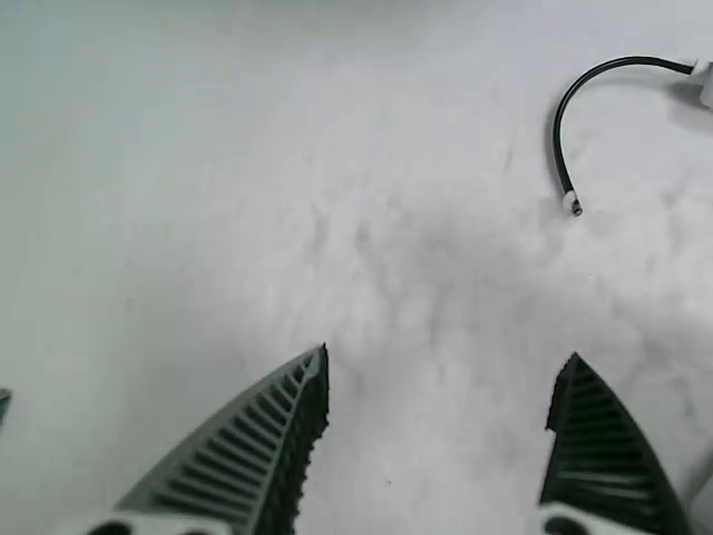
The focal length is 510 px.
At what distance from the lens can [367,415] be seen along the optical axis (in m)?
0.172

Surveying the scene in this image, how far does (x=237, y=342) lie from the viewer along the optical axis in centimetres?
18.9

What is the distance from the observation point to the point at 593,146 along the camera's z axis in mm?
201

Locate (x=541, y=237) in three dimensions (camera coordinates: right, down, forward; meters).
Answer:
(0.073, -0.009, 0.189)

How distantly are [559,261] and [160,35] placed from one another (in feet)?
0.731

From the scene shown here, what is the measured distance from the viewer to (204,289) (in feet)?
0.657

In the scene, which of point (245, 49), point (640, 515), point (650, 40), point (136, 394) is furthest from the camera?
point (245, 49)

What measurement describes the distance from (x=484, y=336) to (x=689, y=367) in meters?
0.064

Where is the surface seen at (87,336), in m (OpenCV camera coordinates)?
(-0.101, 0.029, 0.199)

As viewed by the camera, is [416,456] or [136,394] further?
[136,394]

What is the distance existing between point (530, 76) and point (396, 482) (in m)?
0.173

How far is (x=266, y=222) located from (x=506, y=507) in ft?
0.438

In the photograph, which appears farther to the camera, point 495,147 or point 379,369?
point 495,147

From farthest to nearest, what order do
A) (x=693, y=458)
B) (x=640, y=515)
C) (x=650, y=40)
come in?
(x=650, y=40)
(x=693, y=458)
(x=640, y=515)

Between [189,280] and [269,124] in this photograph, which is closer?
[189,280]

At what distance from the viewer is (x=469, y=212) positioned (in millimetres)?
198

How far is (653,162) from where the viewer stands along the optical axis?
0.632ft

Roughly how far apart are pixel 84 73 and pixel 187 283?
13.8 centimetres

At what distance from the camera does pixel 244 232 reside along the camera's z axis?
0.209 metres

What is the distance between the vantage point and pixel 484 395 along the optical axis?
16.9 cm

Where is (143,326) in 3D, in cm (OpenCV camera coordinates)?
(-7.9, 2.5, 19.8)

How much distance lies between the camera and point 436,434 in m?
0.166

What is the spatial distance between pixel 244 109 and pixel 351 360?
129 millimetres
